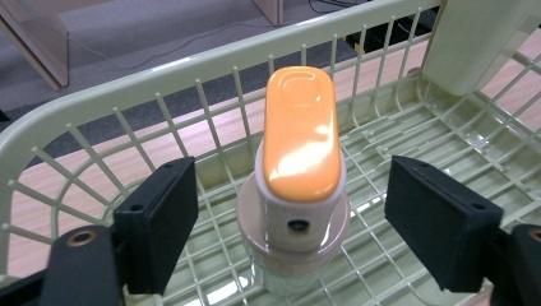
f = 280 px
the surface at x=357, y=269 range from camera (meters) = 0.225
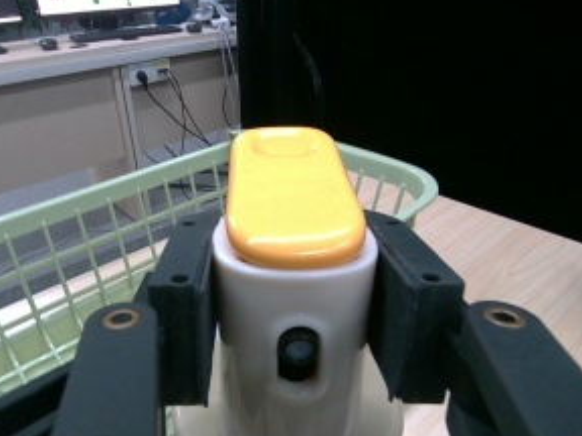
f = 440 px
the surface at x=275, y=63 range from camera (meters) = 1.534
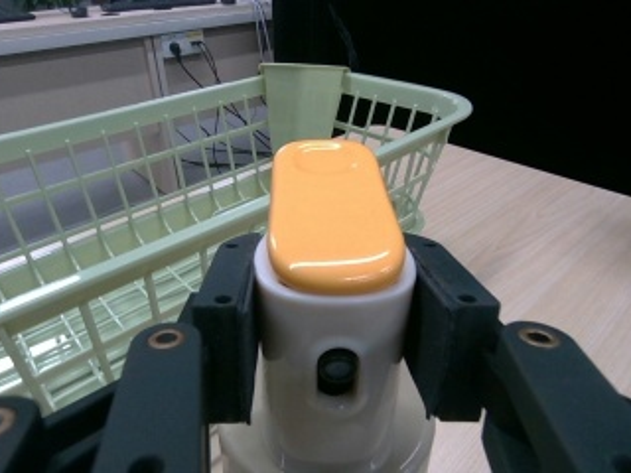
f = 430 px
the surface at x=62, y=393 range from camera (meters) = 0.269
